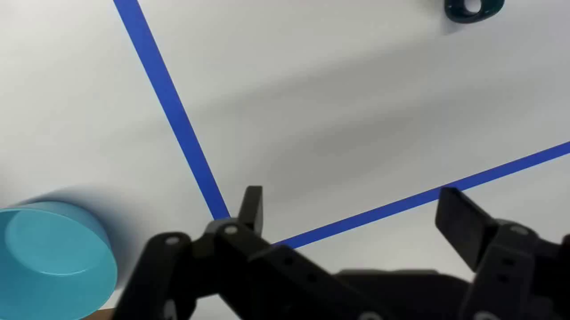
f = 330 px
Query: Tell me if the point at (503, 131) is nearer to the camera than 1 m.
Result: yes
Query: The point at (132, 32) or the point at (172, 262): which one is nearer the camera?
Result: point at (172, 262)
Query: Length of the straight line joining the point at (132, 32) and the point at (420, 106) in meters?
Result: 0.375
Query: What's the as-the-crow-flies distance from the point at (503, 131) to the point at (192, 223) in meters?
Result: 0.486
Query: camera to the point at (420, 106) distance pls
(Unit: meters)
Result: 0.457
